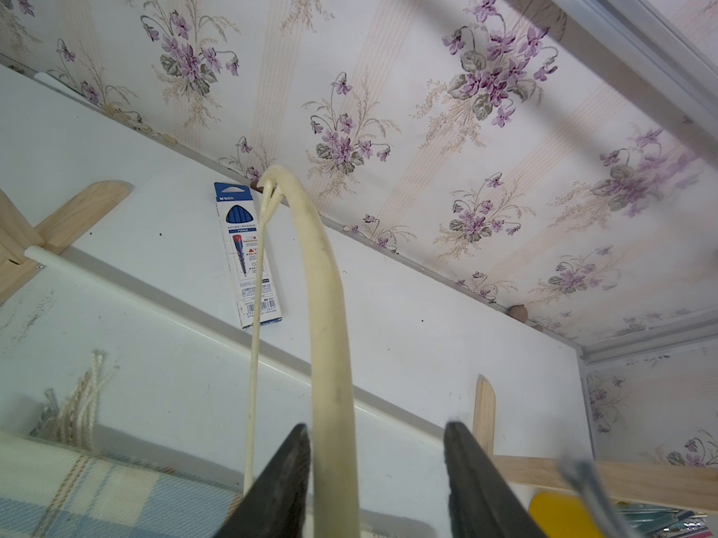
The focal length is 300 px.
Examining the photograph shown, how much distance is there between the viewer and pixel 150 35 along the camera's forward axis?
0.380 meters

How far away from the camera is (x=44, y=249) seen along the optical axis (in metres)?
0.342

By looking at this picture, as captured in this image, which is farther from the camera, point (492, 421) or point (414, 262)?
point (414, 262)

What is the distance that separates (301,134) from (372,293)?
9.53 inches

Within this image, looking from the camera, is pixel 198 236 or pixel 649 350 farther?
pixel 649 350

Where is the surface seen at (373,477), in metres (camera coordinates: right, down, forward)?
(0.019, 0.239, 0.372)

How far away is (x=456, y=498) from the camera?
83mm

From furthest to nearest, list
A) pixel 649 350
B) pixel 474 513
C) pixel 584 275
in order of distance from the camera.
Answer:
pixel 649 350 → pixel 584 275 → pixel 474 513

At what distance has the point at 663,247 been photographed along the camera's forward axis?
41.6 cm

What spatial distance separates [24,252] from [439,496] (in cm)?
53.2

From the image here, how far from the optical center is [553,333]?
638mm

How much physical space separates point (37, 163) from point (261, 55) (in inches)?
11.49

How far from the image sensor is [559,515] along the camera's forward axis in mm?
387

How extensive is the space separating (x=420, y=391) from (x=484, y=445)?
117 millimetres

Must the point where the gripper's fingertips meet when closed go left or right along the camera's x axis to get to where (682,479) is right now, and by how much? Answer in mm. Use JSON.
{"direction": "right", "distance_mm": 251}

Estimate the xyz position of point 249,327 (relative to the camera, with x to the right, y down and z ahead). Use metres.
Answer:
(-0.134, 0.067, 0.387)

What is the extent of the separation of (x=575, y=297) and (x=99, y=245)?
737 mm

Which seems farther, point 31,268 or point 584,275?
point 584,275

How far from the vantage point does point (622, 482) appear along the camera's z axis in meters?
0.257

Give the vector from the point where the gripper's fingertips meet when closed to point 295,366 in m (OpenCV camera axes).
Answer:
(-0.086, 0.067, 0.298)

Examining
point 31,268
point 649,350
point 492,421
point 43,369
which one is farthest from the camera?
point 649,350

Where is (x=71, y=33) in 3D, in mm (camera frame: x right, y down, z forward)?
(-359, -278, 403)

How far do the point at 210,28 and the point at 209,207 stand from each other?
0.200 metres

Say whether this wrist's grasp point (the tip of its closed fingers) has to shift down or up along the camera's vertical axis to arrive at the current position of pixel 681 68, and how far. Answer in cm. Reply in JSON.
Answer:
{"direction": "up", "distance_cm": 20.7}

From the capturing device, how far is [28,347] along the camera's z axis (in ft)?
1.031

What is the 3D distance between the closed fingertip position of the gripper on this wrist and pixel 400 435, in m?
0.351

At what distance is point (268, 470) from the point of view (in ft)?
0.251
